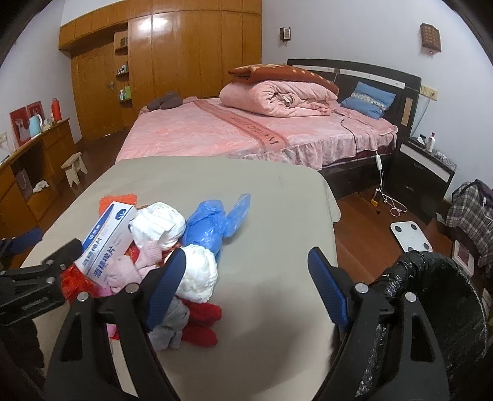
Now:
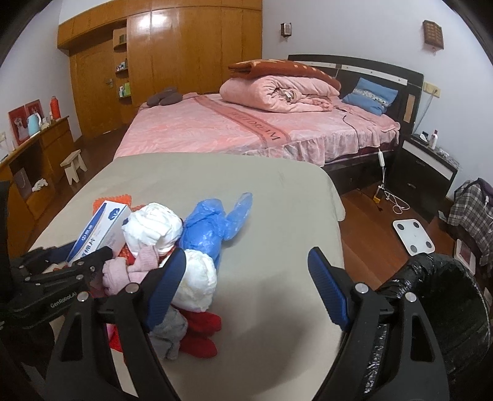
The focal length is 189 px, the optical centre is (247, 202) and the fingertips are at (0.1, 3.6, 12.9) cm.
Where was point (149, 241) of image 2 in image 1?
[154, 236]
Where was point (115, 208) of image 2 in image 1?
[122, 209]
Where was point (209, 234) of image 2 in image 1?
[211, 231]
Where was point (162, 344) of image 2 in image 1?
[165, 333]
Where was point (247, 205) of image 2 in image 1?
[246, 205]
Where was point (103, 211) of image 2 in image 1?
[111, 211]
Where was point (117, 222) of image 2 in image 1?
[123, 222]
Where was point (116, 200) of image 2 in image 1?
[122, 199]
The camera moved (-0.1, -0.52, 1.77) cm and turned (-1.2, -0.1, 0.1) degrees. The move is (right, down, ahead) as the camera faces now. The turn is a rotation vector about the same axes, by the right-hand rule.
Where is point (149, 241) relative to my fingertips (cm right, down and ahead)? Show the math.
Match in image 1: (154, 236)
Lens distortion: too large to triangulate
Depth ~ 15.9 cm
Right of the camera ~ -9.2 cm
Down from the camera ~ 3.7 cm
Offset = (right, down, depth) - fingertips = (-9.2, 3.7, 15.9) - (0.1, 3.6, 12.9) = (-9.3, 0.1, 3.0) cm
Between the fingers? no
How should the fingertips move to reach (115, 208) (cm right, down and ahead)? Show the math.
Match in image 1: (122, 209)
Lens distortion: too large to triangulate
Depth ~ 17.7 cm
Right of the camera ~ -15.0 cm
Down from the camera ~ 0.7 cm
Offset = (right, down, depth) - fingertips = (-15.0, 0.7, 17.7) - (0.1, 3.6, 12.9) = (-15.1, -2.9, 4.8) cm
Between the fingers? no
